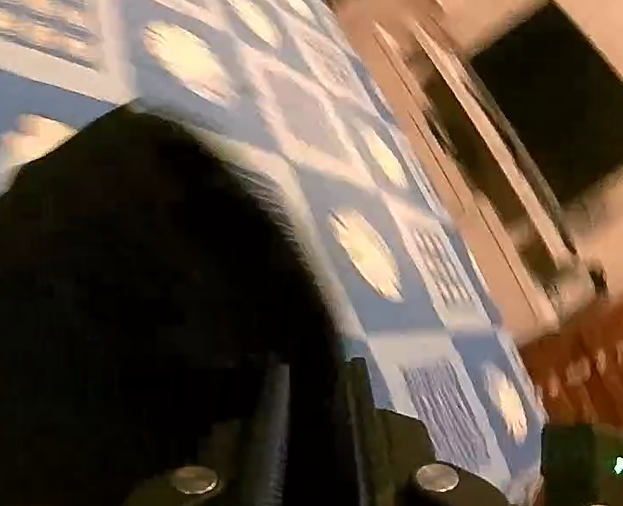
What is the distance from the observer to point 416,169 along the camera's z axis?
113.2cm

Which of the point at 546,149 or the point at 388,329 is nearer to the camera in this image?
the point at 388,329

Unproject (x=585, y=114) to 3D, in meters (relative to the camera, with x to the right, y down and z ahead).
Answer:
(1.040, -0.523, 1.800)

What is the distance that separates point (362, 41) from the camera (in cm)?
235.8

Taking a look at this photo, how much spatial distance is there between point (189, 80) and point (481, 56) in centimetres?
187.0

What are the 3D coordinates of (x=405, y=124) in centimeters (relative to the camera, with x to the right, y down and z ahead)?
(39.5, -53.8, 218.9)

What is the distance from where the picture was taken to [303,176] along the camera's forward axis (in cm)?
70.1

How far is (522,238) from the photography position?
1898 millimetres

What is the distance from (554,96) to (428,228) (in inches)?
51.68

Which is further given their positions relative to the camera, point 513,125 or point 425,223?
point 513,125

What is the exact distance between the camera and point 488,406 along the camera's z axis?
0.763 metres

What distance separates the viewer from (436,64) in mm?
2127

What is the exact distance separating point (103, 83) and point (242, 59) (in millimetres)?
317

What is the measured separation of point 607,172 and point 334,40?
3.802ft

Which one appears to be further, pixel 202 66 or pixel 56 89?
pixel 202 66

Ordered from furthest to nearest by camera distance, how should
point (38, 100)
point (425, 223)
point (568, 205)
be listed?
point (568, 205), point (425, 223), point (38, 100)

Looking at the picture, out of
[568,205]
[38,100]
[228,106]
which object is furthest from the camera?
[568,205]

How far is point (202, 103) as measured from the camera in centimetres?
60.9

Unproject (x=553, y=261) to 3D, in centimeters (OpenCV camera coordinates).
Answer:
(89.3, 3.3, 183.7)

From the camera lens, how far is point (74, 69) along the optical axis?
46.2 cm

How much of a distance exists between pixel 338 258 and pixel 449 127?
1638 mm

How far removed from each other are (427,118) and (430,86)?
0.560 ft

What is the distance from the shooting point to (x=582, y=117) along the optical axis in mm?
1807
